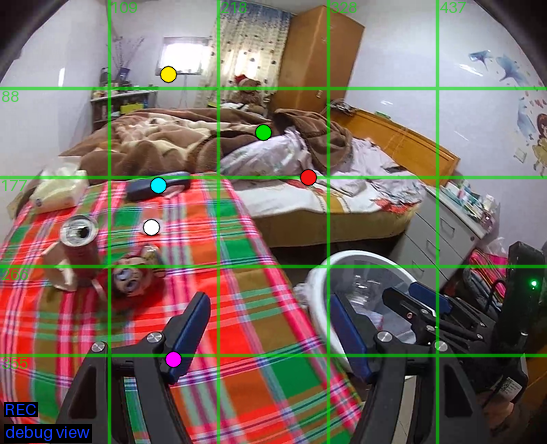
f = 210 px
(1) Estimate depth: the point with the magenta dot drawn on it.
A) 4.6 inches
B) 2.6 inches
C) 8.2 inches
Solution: B
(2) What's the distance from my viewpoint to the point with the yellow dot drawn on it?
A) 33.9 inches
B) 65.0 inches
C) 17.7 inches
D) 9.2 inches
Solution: B
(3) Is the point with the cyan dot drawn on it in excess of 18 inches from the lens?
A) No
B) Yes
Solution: A
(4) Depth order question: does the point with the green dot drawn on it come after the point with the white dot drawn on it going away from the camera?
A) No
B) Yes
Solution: B
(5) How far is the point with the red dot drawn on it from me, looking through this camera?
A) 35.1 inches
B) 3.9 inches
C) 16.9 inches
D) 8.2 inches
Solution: A
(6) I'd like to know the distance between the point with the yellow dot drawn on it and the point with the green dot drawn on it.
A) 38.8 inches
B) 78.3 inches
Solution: B
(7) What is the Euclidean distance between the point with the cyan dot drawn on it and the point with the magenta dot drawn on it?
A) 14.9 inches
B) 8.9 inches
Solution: A
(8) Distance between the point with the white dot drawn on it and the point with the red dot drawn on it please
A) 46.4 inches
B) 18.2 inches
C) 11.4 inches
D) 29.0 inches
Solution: D
